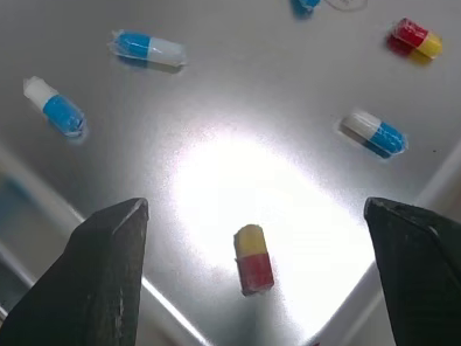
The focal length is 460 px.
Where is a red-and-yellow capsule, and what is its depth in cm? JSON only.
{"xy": [409, 32], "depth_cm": 16.1}
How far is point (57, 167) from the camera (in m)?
0.14
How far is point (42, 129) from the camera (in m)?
0.14
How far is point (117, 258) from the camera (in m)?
0.08
